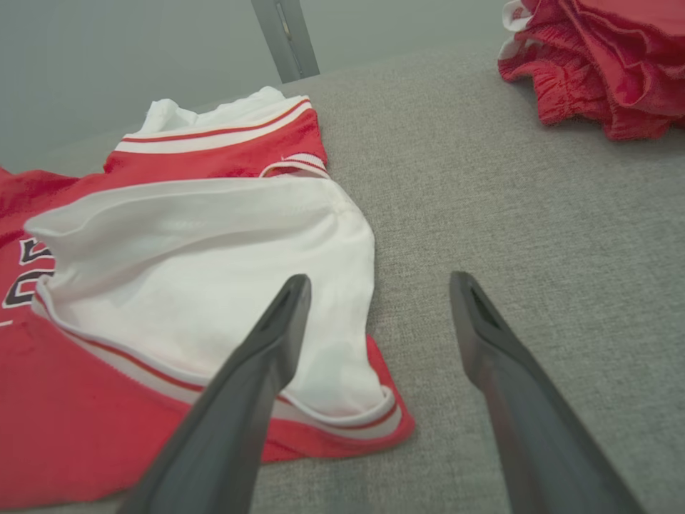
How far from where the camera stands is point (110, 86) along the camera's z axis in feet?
2.185

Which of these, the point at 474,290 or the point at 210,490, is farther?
the point at 474,290

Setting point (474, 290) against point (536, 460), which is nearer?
point (536, 460)

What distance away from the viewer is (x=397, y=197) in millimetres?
187

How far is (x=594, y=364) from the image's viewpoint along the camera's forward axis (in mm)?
115

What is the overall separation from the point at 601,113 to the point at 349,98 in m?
0.179

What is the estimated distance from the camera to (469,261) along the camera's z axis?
0.151m

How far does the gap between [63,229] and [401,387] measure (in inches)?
5.54

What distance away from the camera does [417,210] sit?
0.579 feet

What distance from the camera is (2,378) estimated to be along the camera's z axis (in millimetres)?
163

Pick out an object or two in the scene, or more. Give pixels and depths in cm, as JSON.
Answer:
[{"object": "white sleeve", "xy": [216, 279], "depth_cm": 15.2}]

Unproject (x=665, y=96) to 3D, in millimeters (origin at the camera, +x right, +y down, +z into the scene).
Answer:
(145, -73, 143)

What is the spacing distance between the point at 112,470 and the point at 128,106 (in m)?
0.751

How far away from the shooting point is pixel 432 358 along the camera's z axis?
130 millimetres

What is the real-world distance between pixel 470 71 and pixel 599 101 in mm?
119

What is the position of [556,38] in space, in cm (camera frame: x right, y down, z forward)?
(12.4, -12.6, 19.0)

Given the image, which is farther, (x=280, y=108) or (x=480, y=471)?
(x=280, y=108)

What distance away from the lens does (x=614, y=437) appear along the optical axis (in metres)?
0.102
